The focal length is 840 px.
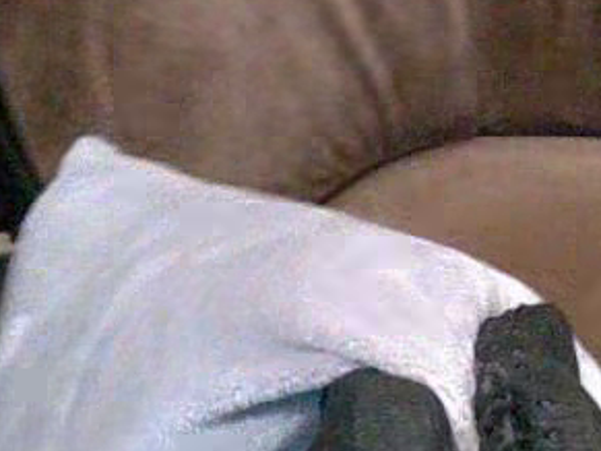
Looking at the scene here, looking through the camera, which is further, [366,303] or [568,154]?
[568,154]

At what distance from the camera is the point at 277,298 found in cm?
11.0

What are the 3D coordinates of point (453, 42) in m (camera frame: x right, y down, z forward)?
(0.109, -0.131, 0.615)

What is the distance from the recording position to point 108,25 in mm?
502

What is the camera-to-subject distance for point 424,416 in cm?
7.5

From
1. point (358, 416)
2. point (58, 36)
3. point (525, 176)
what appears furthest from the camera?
point (525, 176)

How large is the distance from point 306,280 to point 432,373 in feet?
0.10

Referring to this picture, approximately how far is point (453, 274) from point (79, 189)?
206 mm

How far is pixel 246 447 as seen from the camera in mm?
103

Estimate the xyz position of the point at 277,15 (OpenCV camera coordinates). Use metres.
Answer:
(-0.015, -0.132, 0.552)

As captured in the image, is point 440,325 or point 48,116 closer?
point 440,325

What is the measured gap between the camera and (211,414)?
10.6cm

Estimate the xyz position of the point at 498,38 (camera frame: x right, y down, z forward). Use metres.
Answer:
(0.143, -0.135, 0.616)

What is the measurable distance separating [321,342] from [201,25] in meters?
0.45

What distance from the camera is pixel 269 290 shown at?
11.4 centimetres

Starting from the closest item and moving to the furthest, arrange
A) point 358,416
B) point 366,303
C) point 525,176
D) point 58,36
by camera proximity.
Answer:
point 358,416 < point 366,303 < point 58,36 < point 525,176

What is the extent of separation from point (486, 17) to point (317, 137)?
0.490 feet

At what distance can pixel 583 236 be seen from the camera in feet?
1.80

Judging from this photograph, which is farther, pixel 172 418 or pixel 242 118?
pixel 242 118

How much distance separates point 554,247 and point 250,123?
0.703 feet

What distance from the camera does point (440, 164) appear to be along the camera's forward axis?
2.129 feet

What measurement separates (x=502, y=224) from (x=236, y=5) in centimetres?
22.5

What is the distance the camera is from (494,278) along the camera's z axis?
0.11 metres
